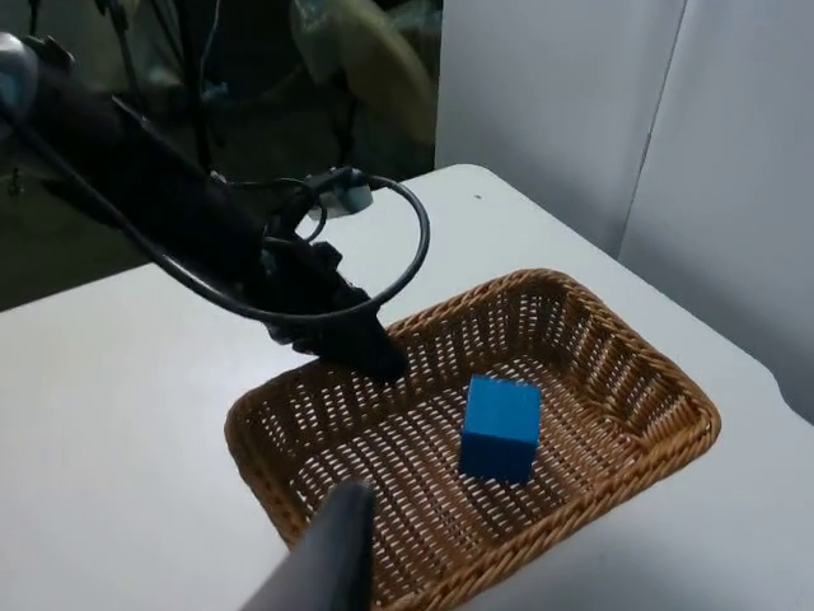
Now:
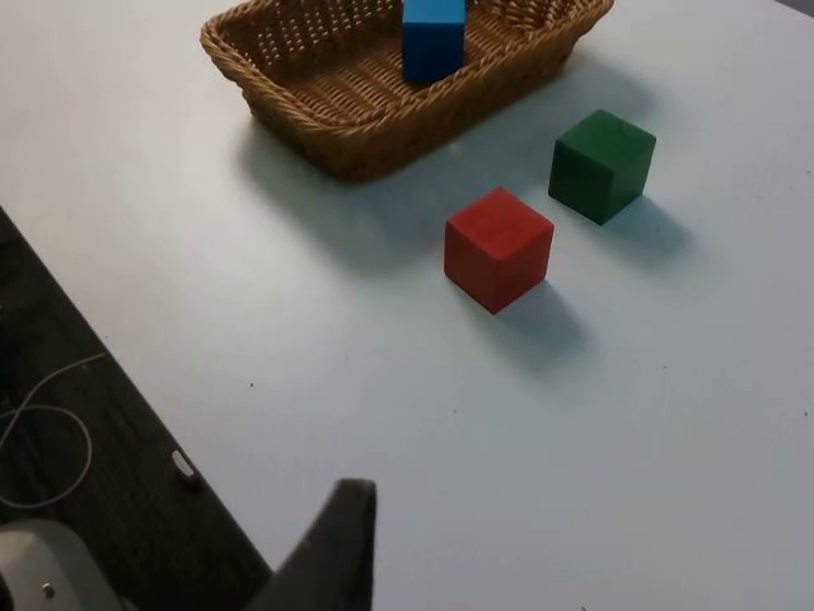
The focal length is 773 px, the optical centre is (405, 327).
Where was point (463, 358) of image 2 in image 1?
out of view
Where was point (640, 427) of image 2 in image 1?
out of view
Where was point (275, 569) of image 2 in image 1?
on the gripper
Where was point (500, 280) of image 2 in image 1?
out of view
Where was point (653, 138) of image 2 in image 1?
out of view
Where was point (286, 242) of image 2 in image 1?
out of view
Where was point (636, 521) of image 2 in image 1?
out of view
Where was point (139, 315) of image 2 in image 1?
out of view
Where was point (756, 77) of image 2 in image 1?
out of view
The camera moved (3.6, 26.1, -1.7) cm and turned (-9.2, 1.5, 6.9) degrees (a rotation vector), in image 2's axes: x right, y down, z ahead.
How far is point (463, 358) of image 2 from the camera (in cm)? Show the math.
Match in image 1: out of view, so can't triangulate
Depth ~ 47.6 cm
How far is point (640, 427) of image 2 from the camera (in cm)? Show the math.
Match in image 1: out of view, so can't triangulate
Depth ~ 44.4 cm
